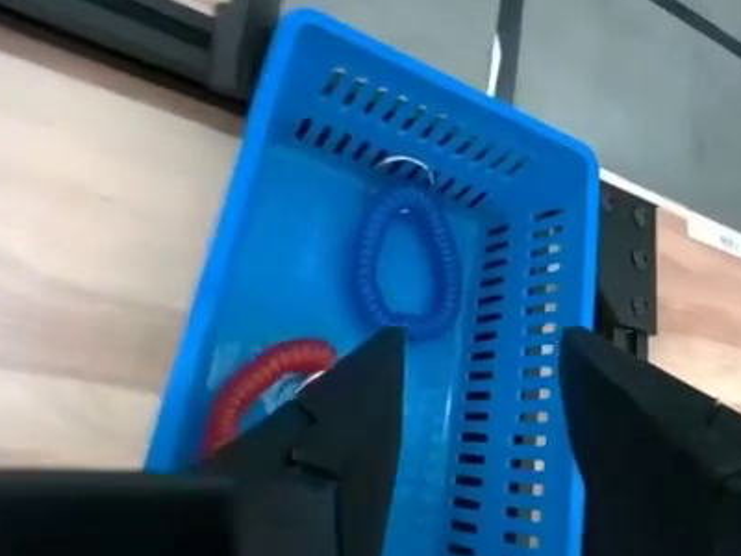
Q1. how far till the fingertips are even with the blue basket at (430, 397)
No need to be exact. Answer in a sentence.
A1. Measured along the approach axis, the fingertips are short of the blue basket at (430, 397) by 3 in.

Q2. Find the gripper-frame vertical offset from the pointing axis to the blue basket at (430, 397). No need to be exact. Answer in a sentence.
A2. The TCP, moving up or down in the end effector's frame to center on the blue basket at (430, 397), needs to go 3 in down.

